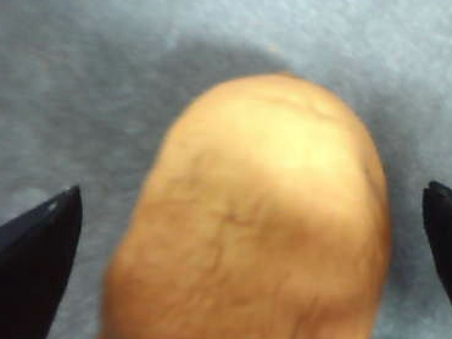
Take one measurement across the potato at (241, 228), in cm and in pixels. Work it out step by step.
Physical size ≈ 5.8 cm
Endpoints: (128, 228), (389, 228)
Size in pixels = 389 − 128 = 261 px
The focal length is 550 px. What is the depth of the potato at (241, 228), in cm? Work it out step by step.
Distance = focal length × physical size ÷ size in pixels = 550 × 5.8 ÷ 261 = 12.2 cm
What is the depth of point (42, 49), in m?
0.183
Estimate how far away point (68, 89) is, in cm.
18.0
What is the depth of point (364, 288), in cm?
11.5
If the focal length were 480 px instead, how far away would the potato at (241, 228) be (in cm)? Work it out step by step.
Distance = focal length × physical size ÷ size in pixels = 480 × 5.8 ÷ 261 = 10.7 cm
